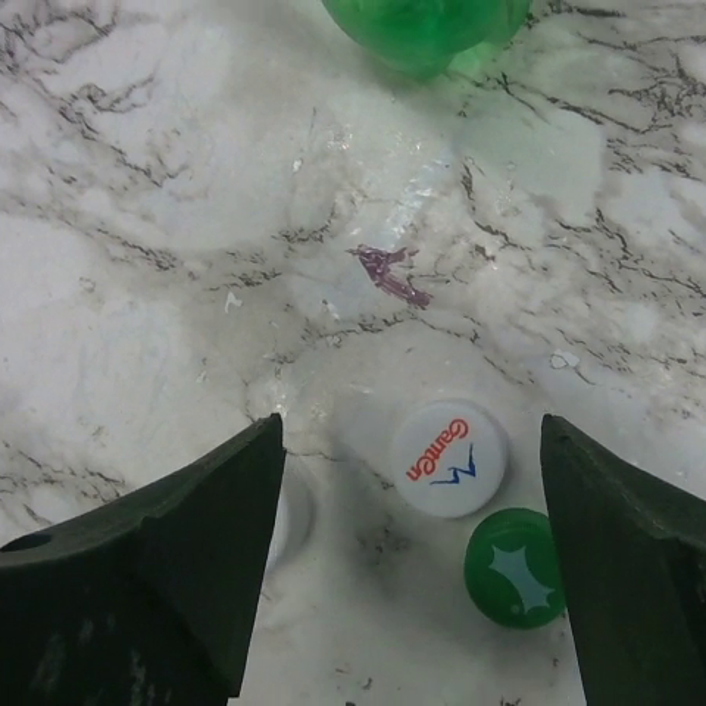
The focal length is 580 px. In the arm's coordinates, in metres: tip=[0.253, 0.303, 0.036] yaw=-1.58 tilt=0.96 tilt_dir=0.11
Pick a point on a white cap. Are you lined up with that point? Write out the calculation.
White cap: at (449, 444)
Spot straight below the gripper: (415, 431)
Error right in the image ≈ 0.009 m
Error up in the image ≈ -0.004 m
Image right, in the arm's axes = (cos(yaw), sin(yaw)) = (cos(-1.58), sin(-1.58)) = (-0.009, -1.000)
Image up, in the arm's axes = (-sin(yaw), cos(yaw)) = (1.000, -0.009)
Move = error right × image right + error up × image up = 0.009 × (-0.009, -1.000) + (-0.004) × (1.000, -0.009) = (-0.004, -0.009) m
Goal = tip + move = (0.253, 0.303) + (-0.004, -0.009) = (0.249, 0.294) m
Length of the move = √((-0.004)² + (-0.009)²) = 0.010 m
Lined up (within 0.02 m)? 0.010 < 0.02, so yes
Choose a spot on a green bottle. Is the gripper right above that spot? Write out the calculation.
Green bottle: at (416, 36)
Spot straight below the gripper: (415, 431)
Error right in the image ≈ 0.006 m
Error up in the image ≈ 0.097 m
Image right, in the arm's axes = (cos(yaw), sin(yaw)) = (cos(-1.58), sin(-1.58)) = (-0.009, -1.000)
Image up, in the arm's axes = (-sin(yaw), cos(yaw)) = (1.000, -0.009)
Move = error right × image right + error up × image up = 0.006 × (-0.009, -1.000) + 0.097 × (1.000, -0.009) = (0.097, -0.007) m
Goal = tip + move = (0.253, 0.303) + (0.097, -0.007) = (0.350, 0.296) m
Length of the move = √(0.097² + (-0.007)²) = 0.097 m
Lined up (within 0.02 m)? 0.097 ≥ 0.02, so no
